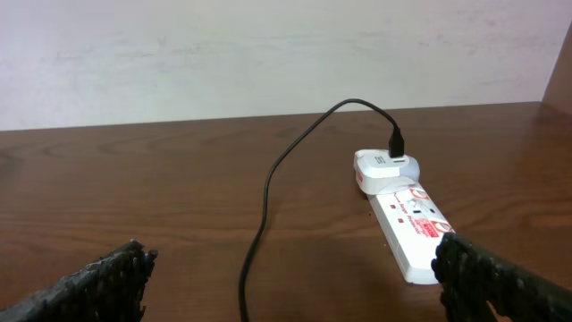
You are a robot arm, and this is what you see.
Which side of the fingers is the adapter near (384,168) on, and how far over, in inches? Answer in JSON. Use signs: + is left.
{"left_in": -4.5}
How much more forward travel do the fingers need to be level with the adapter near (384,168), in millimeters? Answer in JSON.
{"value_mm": 226}
